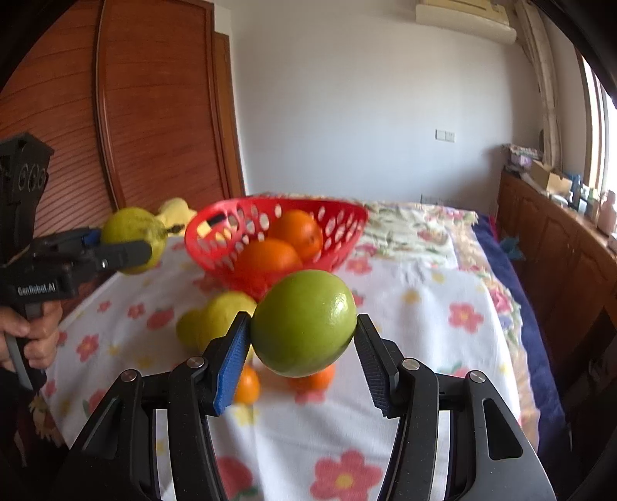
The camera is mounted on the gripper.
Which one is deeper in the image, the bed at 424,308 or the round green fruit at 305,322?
the bed
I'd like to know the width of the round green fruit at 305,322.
approximately 4.4 cm
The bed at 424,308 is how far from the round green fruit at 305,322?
approximately 23.7 cm
